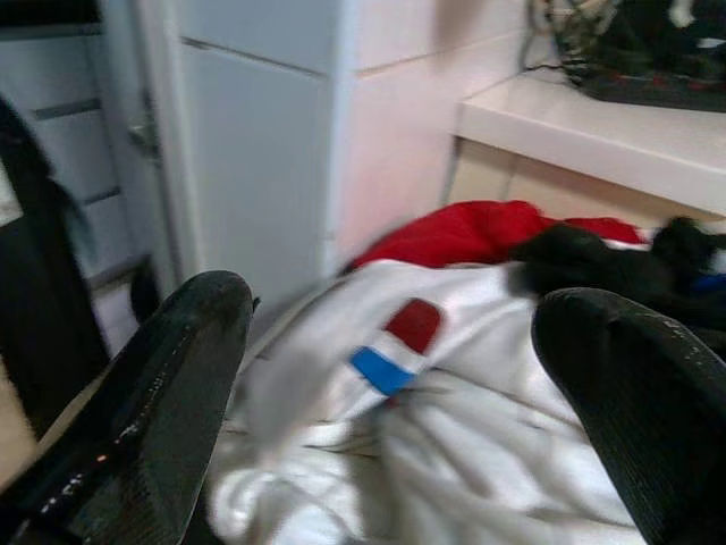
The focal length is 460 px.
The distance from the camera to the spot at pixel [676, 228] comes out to 23.1 cm.
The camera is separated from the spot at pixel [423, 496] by 18.5 cm.
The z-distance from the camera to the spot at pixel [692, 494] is 6.2 cm.
